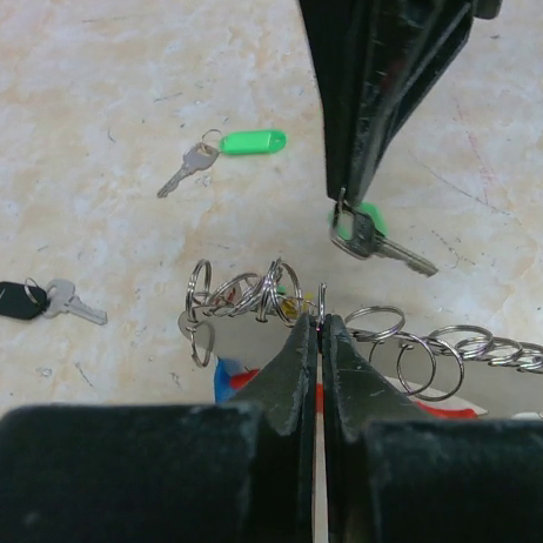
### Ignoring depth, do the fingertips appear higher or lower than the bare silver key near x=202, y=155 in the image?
lower

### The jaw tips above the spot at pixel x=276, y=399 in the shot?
yes

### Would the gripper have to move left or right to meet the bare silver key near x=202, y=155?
left

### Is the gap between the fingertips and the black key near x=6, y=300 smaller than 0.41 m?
yes

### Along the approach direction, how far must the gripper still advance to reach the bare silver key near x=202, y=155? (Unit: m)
0.192

